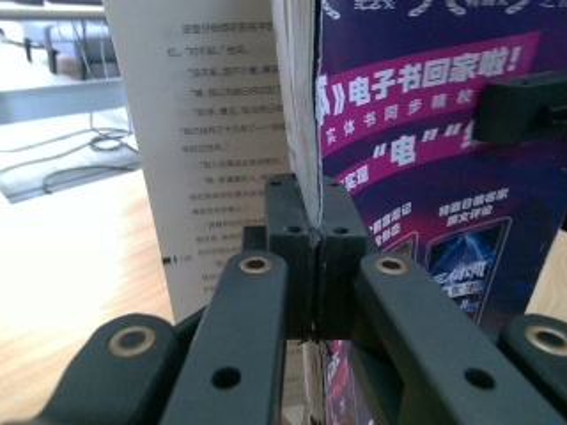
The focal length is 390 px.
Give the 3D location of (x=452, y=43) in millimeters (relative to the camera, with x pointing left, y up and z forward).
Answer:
(-56, 57, 129)

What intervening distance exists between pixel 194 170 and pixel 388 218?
83 millimetres

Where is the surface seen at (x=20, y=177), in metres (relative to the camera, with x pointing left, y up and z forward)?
(1.152, 0.151, 1.650)

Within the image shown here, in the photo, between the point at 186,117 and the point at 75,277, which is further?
the point at 75,277

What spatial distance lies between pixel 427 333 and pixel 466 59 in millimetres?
114

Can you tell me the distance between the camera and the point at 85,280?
329 mm

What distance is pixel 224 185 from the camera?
0.16m

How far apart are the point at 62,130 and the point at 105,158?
45.7cm

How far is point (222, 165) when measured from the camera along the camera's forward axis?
158 mm

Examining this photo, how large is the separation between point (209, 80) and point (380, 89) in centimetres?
6.1

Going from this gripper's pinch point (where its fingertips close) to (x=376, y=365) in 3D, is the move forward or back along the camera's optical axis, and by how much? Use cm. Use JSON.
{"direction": "back", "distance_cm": 3.3}

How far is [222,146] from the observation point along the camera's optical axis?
0.15 meters

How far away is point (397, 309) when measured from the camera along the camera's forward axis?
61mm

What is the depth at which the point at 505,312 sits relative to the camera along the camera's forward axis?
0.22 m

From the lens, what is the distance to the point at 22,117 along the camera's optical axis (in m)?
1.59

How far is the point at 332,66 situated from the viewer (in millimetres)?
113

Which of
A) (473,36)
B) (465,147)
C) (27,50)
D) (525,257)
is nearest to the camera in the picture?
(473,36)

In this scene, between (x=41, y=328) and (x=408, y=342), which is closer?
(x=408, y=342)

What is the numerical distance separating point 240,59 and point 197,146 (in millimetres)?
37

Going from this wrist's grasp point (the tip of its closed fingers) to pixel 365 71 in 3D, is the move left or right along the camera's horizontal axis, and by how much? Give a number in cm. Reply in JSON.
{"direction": "right", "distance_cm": 2.3}

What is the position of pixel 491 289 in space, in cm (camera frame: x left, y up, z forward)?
(-11.2, -4.2, 20.8)

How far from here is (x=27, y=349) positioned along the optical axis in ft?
0.87

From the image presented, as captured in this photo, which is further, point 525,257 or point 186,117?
point 525,257

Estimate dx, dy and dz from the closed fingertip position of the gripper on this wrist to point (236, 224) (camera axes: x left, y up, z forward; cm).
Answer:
(2.4, -1.0, 6.4)

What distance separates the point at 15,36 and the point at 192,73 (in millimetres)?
3286

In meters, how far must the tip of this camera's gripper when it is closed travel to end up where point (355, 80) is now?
0.04

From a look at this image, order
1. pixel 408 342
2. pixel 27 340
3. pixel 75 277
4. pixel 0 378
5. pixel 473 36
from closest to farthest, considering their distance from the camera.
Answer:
pixel 408 342 < pixel 473 36 < pixel 0 378 < pixel 27 340 < pixel 75 277
